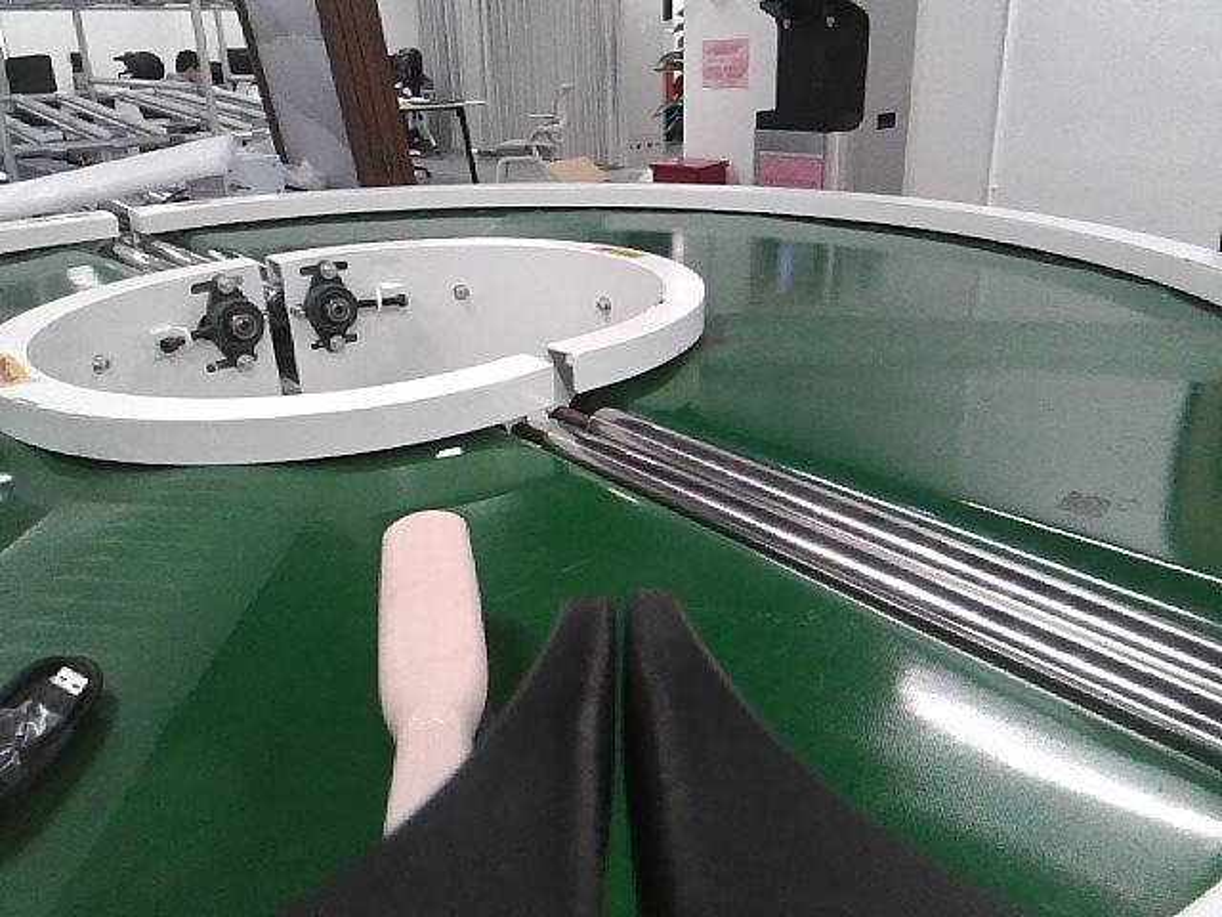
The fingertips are 7.1 inches off the work surface.
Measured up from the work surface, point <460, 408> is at 1.0 inches.
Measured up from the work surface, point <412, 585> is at 2.3 inches.
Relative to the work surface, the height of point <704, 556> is 0.0 inches.
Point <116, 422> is 1.3 inches above the work surface.
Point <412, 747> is 2.6 inches above the work surface.
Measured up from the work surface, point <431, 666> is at 2.4 inches.
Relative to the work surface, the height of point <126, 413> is 1.5 inches.
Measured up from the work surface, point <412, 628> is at 2.3 inches.
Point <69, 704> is 0.7 inches above the work surface.
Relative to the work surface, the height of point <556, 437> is 0.0 inches.
